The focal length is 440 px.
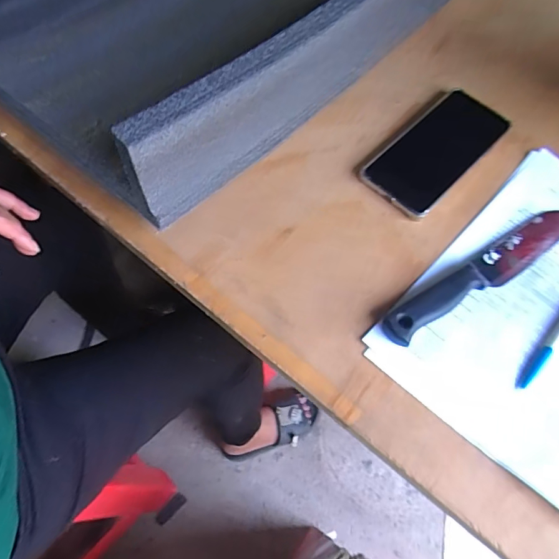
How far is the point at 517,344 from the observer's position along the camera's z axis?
0.36 m

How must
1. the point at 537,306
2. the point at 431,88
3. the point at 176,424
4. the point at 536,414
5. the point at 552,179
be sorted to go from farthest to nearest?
the point at 176,424 > the point at 431,88 > the point at 552,179 > the point at 537,306 > the point at 536,414

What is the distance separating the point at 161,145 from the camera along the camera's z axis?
1.032 feet

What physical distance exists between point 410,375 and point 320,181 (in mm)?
206

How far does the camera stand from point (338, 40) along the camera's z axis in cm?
41.1

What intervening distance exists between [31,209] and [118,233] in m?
0.11

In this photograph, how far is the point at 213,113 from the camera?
0.33m

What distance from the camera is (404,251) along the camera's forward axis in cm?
40.4

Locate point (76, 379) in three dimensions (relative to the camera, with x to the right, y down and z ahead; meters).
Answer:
(-0.241, 0.119, 0.520)

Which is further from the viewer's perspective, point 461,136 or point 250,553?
point 250,553

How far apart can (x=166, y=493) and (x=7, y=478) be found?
0.60m

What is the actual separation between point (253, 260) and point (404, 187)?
0.532ft

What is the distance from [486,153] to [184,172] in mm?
304

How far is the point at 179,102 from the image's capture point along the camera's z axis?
326 mm

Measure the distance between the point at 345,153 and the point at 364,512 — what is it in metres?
0.84

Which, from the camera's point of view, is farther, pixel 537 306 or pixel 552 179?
pixel 552 179

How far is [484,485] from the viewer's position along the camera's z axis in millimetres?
310

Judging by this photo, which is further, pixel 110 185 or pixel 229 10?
pixel 229 10

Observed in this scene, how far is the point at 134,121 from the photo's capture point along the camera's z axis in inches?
12.17

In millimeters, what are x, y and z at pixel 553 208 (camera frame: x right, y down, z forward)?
(270, -70, 427)

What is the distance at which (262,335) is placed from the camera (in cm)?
36.1

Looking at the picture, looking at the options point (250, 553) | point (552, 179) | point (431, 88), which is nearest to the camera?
point (552, 179)

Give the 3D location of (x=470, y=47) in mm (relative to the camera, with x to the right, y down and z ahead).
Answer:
(232, -280, 536)
